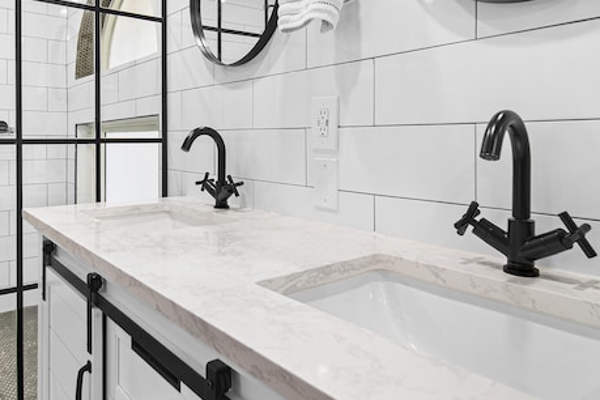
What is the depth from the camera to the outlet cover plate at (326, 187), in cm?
124.0
